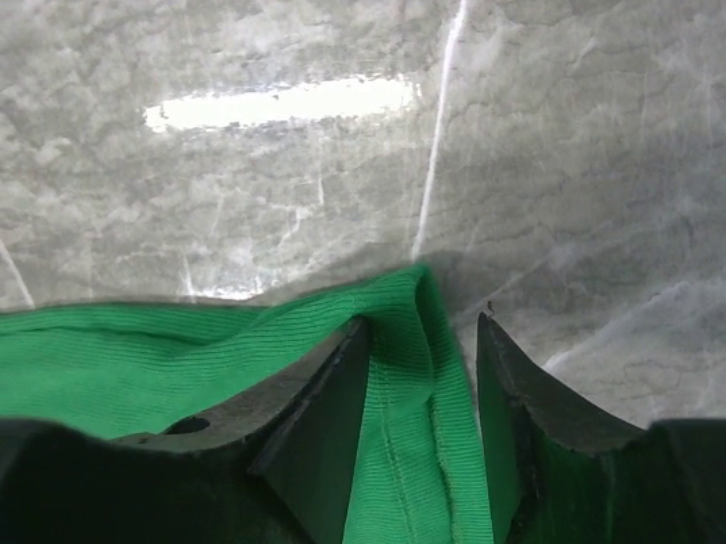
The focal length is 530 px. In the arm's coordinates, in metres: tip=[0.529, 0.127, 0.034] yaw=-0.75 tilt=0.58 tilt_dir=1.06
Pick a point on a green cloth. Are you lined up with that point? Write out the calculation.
Green cloth: at (114, 370)
Spot straight below the gripper: (429, 309)
Offset right in the image ≈ -0.107 m
Offset up in the image ≈ -0.026 m
Image right, in the arm's axes = (cos(yaw), sin(yaw)) = (cos(-0.75), sin(-0.75)) = (0.732, -0.682)
Image up, in the arm's axes = (-sin(yaw), cos(yaw)) = (0.682, 0.732)
Move = offset right × image right + offset up × image up = -0.107 × (0.732, -0.682) + (-0.026) × (0.682, 0.732) = (-0.096, 0.054) m
New position = tip + move = (0.529, 0.127) + (-0.096, 0.054) = (0.433, 0.181) m
Length of the move = √((-0.096)² + 0.054²) = 0.110 m
Lined up (within 0.02 m)? 0.110 ≥ 0.02, so no
